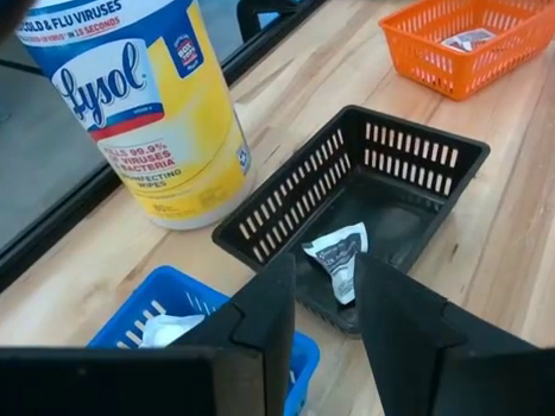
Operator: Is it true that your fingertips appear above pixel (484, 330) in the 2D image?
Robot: yes
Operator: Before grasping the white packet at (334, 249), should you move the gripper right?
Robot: yes
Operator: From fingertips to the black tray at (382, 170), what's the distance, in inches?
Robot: 8.9
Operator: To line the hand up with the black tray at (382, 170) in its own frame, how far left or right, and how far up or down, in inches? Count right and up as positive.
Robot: 2.5, -1.0
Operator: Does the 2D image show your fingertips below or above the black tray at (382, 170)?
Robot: below
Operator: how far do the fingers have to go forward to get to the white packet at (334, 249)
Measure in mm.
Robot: 154
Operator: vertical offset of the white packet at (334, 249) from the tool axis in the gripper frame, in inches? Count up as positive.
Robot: -2.7
